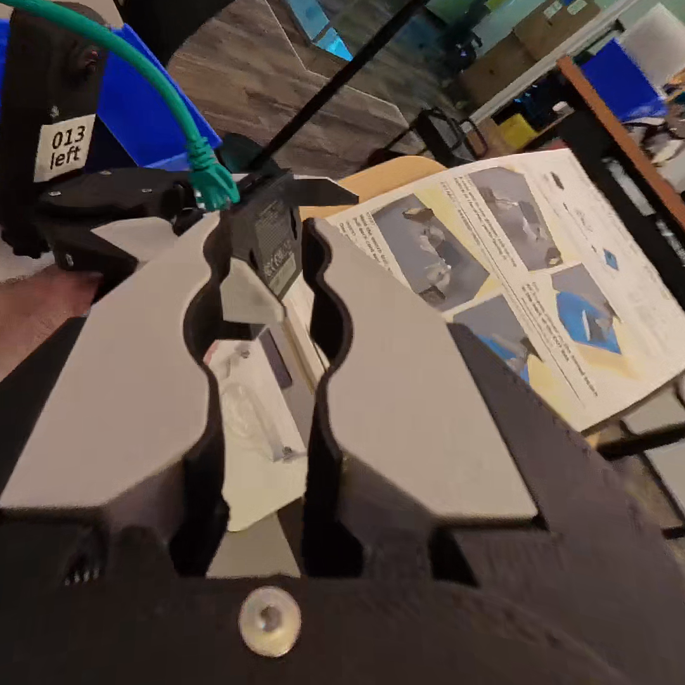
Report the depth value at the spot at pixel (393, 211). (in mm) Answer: approx. 532 mm
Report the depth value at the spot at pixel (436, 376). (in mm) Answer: approx. 88 mm
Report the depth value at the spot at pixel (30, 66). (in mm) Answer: approx. 183 mm
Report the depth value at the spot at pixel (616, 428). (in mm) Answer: approx. 4379 mm
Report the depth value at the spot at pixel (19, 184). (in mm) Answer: approx. 215 mm
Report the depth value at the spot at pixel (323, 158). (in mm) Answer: approx. 2843 mm
